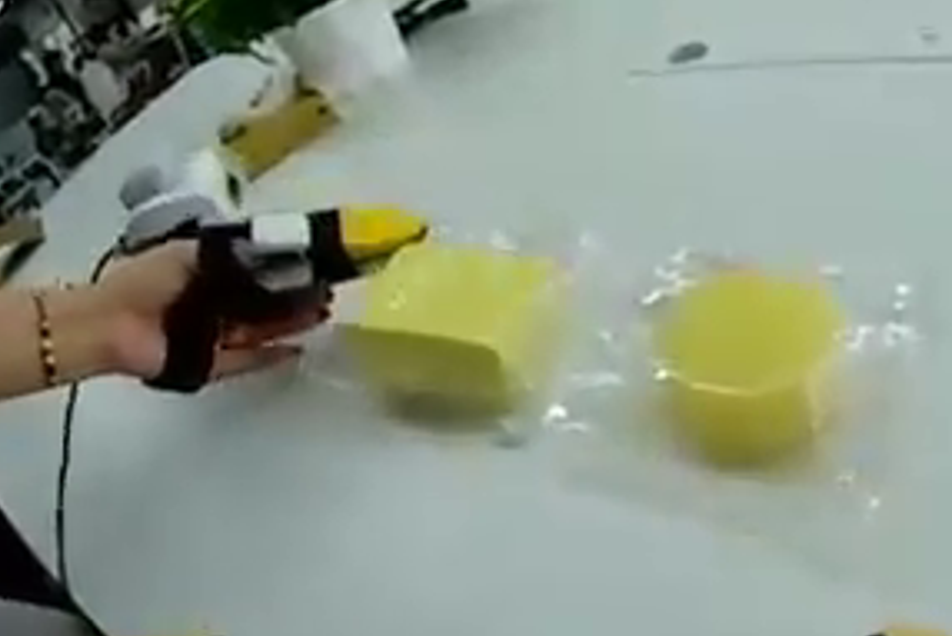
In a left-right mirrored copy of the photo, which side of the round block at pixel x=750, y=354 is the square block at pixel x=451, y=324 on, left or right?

right

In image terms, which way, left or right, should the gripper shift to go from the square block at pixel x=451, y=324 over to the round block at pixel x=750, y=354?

right

